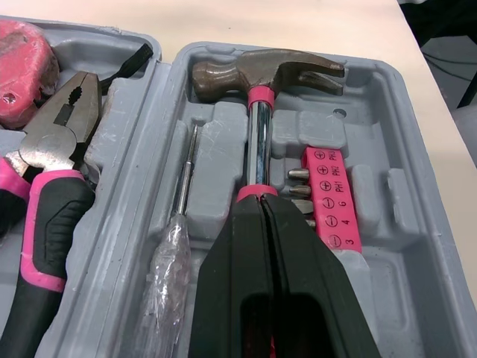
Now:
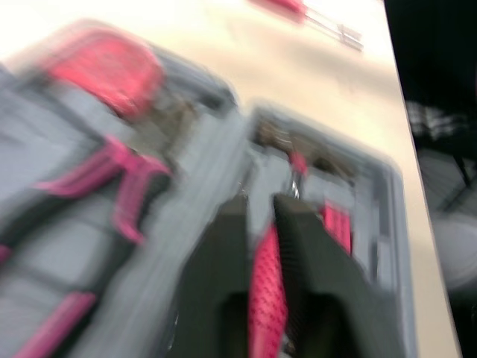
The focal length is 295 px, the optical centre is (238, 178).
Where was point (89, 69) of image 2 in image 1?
out of view
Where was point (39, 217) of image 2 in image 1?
out of view
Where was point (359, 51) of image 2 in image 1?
out of view
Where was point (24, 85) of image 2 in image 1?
out of view
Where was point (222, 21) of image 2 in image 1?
out of view
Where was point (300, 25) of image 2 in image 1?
out of view
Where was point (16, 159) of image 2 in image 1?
out of view
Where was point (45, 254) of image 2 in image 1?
out of view
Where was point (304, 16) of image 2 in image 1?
out of view
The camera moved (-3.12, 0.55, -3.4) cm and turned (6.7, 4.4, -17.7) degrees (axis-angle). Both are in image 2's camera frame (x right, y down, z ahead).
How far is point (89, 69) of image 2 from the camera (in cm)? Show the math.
Same point in image 1: out of view, so can't triangulate
Depth by eye ≈ 16.0 cm
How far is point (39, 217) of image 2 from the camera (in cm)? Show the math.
Same point in image 1: out of view, so can't triangulate
Depth by eye ≈ 11.1 cm
